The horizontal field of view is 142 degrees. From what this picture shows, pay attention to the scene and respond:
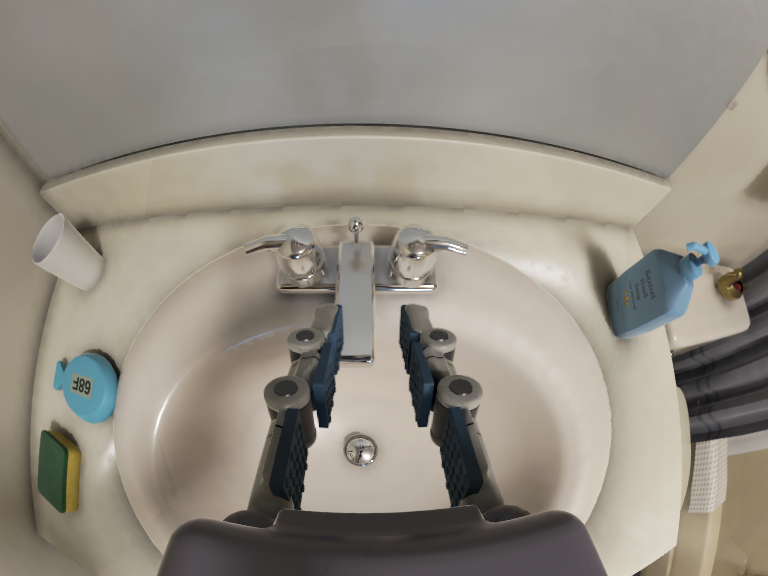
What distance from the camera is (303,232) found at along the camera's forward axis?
25.3 centimetres

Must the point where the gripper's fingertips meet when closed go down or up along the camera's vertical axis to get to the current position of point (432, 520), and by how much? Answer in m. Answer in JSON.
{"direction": "down", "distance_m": 0.017}

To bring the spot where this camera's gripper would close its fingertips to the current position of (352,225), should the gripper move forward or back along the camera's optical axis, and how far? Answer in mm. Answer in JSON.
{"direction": "forward", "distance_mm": 117}

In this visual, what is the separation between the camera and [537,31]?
16.7 cm

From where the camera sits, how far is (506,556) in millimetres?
32

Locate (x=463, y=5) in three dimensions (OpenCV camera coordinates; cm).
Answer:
(5.9, -21.0, 15.7)

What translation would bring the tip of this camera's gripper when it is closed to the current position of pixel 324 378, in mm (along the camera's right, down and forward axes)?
(-14, 5, -40)

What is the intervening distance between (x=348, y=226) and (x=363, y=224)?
1.3 cm

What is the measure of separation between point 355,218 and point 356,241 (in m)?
0.033

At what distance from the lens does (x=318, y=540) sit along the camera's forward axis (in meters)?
0.038

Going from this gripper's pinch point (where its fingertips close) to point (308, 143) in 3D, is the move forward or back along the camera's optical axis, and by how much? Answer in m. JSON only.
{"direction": "forward", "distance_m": 0.134}

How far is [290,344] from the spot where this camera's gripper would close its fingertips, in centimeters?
3.8

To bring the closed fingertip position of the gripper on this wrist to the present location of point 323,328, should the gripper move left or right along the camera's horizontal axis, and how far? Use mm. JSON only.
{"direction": "left", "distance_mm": 20}

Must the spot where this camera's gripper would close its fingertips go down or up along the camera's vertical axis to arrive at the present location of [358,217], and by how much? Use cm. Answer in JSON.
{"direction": "up", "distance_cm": 8.5}

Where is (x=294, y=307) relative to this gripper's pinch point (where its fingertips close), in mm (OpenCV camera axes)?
(-83, -6, 160)

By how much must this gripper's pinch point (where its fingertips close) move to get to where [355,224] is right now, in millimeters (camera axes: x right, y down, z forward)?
(-18, -78, 116)

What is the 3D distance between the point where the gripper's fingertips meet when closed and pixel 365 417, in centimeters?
29.7

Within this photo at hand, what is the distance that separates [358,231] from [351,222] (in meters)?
0.010

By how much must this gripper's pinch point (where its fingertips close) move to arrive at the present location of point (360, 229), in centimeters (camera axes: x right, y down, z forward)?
(-1.4, -7.5, 12.0)

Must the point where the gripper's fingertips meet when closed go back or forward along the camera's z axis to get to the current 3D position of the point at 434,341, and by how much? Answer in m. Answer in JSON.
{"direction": "back", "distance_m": 0.019}
